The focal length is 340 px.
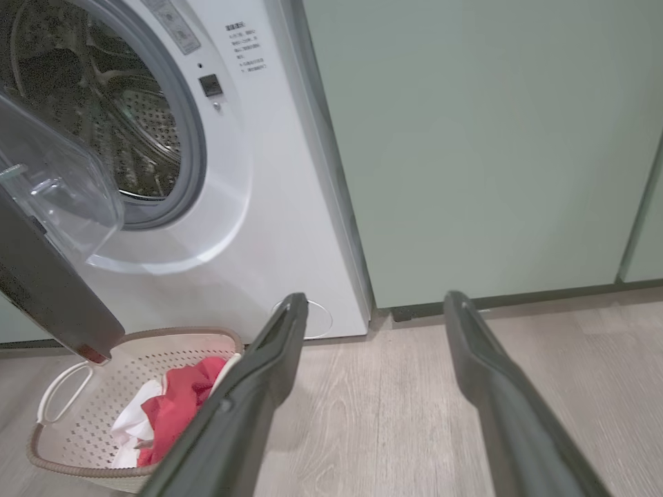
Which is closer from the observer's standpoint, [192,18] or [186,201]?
[192,18]

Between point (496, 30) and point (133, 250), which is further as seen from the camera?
point (133, 250)

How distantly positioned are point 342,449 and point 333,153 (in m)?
0.457

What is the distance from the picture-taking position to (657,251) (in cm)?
47.9

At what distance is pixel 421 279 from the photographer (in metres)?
0.577

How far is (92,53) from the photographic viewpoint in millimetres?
586

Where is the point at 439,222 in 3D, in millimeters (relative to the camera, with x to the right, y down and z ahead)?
(166, -40, 508)

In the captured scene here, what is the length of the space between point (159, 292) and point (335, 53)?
1.694 feet

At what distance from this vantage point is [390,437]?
50.9 centimetres

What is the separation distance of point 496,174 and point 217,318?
22.21 inches

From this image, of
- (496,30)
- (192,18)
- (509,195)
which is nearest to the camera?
(496,30)

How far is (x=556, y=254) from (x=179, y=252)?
2.097 feet

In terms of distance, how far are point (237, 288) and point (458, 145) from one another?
0.438 meters

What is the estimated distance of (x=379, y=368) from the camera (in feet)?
2.059

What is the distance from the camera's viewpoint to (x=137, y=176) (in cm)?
61.9

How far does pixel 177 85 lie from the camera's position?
45.7 cm

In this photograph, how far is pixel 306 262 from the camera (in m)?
0.573

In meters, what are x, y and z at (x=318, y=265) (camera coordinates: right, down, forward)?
(-0.020, 0.029, 0.573)

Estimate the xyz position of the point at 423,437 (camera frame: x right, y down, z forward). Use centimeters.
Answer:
(14.4, 29.7, 49.4)

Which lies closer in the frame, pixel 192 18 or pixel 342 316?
pixel 192 18

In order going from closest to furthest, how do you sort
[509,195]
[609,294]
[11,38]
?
[509,195] → [11,38] → [609,294]

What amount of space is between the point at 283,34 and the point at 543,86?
0.306m

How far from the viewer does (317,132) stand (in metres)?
0.464
